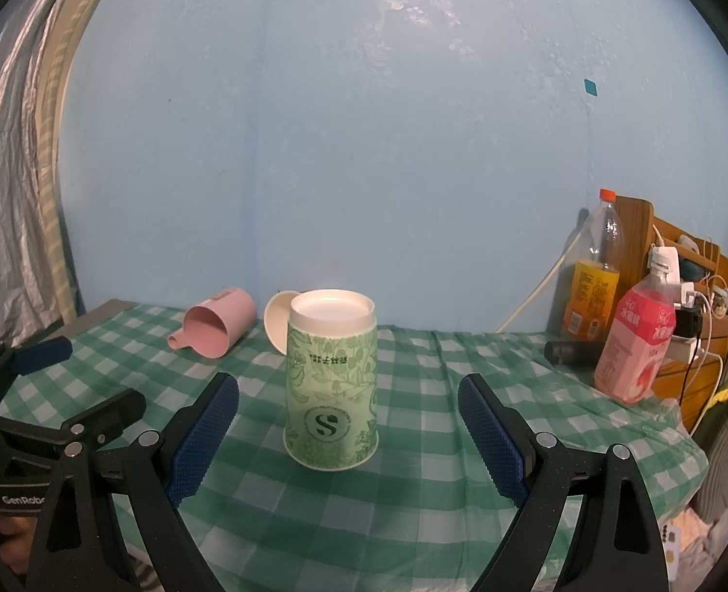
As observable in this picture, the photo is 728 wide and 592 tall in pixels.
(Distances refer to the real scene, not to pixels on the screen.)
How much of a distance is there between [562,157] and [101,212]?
871 mm

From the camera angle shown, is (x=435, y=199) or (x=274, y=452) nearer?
(x=274, y=452)

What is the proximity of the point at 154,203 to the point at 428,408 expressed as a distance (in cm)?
53.8

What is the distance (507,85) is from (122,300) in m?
0.827

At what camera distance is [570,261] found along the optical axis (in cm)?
43.3

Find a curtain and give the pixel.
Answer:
[11,176]

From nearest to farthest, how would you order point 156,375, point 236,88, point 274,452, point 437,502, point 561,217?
point 437,502, point 274,452, point 156,375, point 236,88, point 561,217

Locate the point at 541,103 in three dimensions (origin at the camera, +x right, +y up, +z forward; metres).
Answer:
(0.292, 0.309, 0.348)

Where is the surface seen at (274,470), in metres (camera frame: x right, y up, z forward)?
(-0.072, -0.142, 0.207)

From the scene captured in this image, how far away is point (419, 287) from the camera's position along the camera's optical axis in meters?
0.459

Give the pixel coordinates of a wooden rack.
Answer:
(635,224)

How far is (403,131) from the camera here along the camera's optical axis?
381 millimetres

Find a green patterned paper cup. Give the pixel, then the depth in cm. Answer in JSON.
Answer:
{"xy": [330, 379], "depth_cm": 19.0}

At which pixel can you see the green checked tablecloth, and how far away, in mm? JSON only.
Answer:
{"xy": [409, 491], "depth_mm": 197}

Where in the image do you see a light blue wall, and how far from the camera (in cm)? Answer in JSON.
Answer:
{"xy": [362, 151], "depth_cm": 39.3}

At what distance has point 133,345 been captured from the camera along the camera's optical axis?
0.342 meters

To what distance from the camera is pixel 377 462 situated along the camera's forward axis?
22.6 centimetres

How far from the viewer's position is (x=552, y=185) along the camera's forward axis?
0.394 metres

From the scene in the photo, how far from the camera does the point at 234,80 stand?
35.2 cm

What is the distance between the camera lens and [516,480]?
0.062 metres

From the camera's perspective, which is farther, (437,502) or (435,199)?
(435,199)

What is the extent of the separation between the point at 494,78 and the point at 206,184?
489 mm
